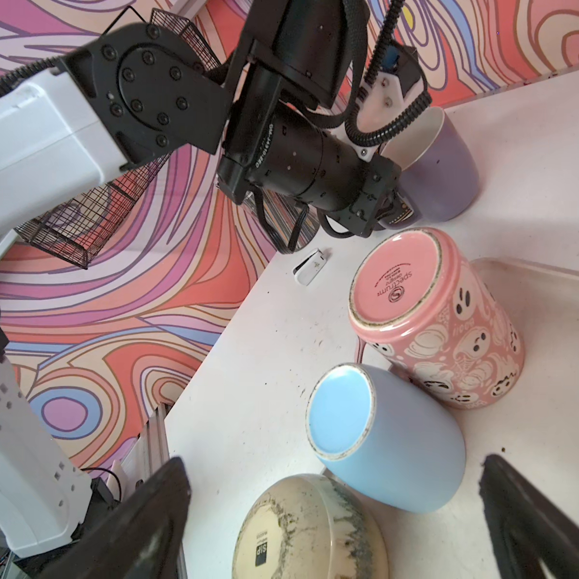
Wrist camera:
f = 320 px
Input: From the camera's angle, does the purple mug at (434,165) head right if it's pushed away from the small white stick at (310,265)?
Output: yes
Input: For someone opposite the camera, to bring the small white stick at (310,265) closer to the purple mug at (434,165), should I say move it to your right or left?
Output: left
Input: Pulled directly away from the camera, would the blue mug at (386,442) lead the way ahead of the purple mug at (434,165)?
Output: no
